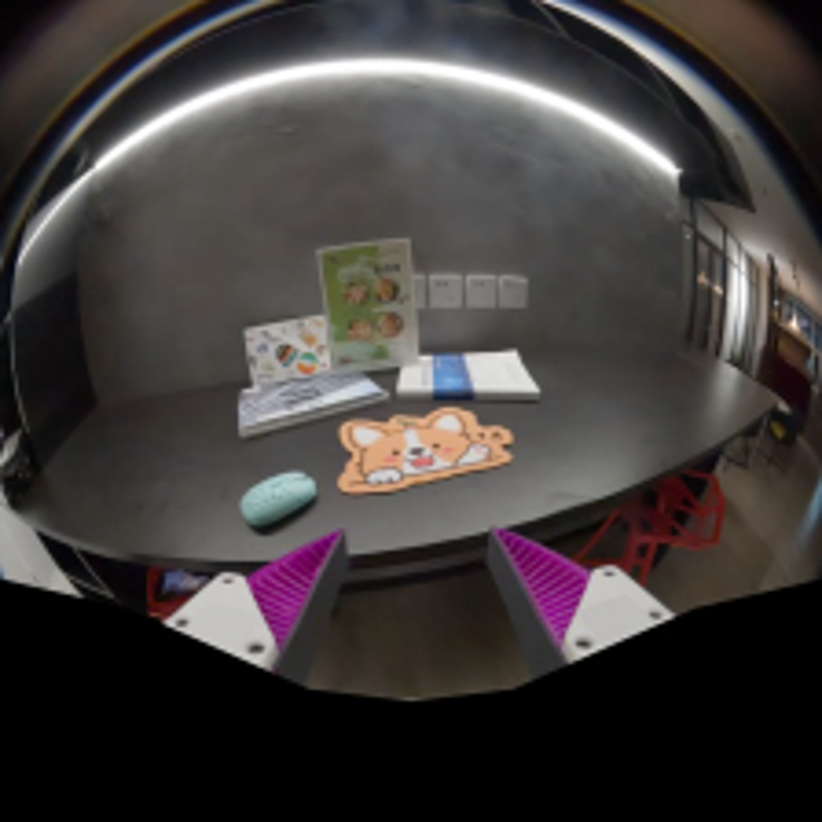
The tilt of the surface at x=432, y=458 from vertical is 90°.
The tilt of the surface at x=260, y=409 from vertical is 89°.
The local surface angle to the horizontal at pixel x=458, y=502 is 0°.
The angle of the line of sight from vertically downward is 63°.
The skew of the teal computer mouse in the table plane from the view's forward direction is 47°.
